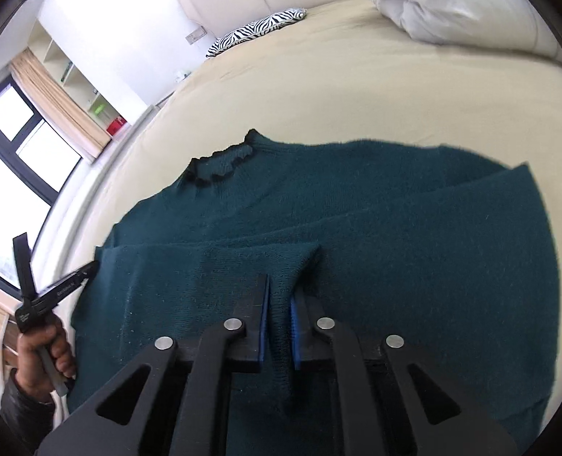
What is the depth value of the spot at pixel (303, 323)?
Options: 7.9 centimeters | 5.1 centimeters
7.9 centimeters
Identify whichever of the spot at pixel (173, 305) and the spot at pixel (293, 29) lies farther from the camera.
Options: the spot at pixel (173, 305) | the spot at pixel (293, 29)
the spot at pixel (293, 29)
From the camera, how far is the spot at pixel (307, 128)?
Options: 18.0 centimeters | 8.7 centimeters
18.0 centimeters
Between the spot at pixel (332, 167) and the dark green knitted sweater at (357, 215), how far is it?
Options: 8.8 centimeters | 4.4 centimeters
4.4 centimeters
From this vantage point, how far off is the dark green knitted sweater at (357, 215)?
Options: 6.7 centimeters | 12.2 centimeters
12.2 centimeters
Tell me which of the spot at pixel (268, 88) and the spot at pixel (332, 167) sits nearer to the lens.
Options: the spot at pixel (268, 88) | the spot at pixel (332, 167)
the spot at pixel (332, 167)
